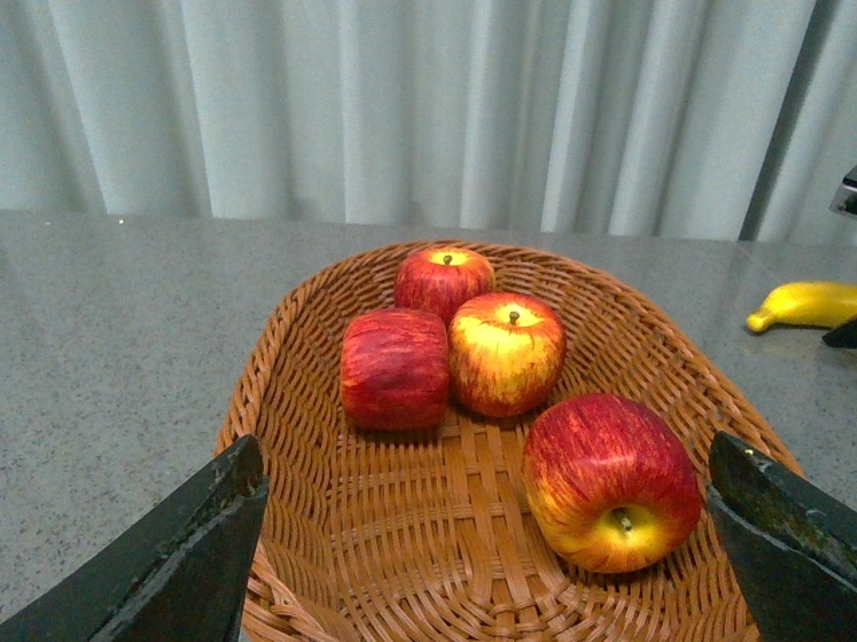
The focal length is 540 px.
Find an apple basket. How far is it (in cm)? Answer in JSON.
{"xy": [403, 535], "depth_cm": 24.7}
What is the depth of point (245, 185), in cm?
64.4
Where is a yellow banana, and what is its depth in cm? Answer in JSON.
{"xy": [822, 304], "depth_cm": 44.5}
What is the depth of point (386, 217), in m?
0.668
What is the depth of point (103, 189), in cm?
64.9
